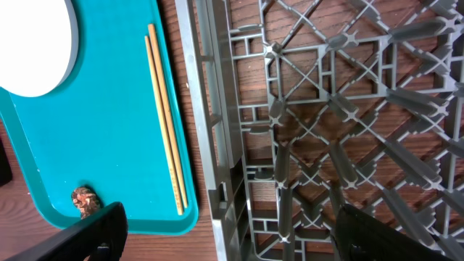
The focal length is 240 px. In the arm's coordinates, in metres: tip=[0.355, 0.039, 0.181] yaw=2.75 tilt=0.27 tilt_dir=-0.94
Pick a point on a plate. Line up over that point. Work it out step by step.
Plate: pixel (32, 50)
Going straight down, the gripper lands at: (268, 115)
Offset right in the image ≈ -0.324 m
Offset up in the image ≈ 0.073 m
Image right, in the arm's axes = (cos(yaw), sin(yaw)) = (cos(2.75), sin(2.75)) = (-0.924, 0.382)
Image up, in the arm's axes = (-sin(yaw), cos(yaw)) = (-0.382, -0.924)
Move = offset right × image right + offset up × image up = -0.324 × (-0.924, 0.382) + 0.073 × (-0.382, -0.924) = (0.271, -0.191) m
Target = tip + move = (0.355, 0.039) + (0.271, -0.191) = (0.626, -0.152) m
Distance to move = √(0.271² + (-0.191)²) = 0.332 m
Already lined up (within 0.02 m)? 0.332 ≥ 0.02, so no
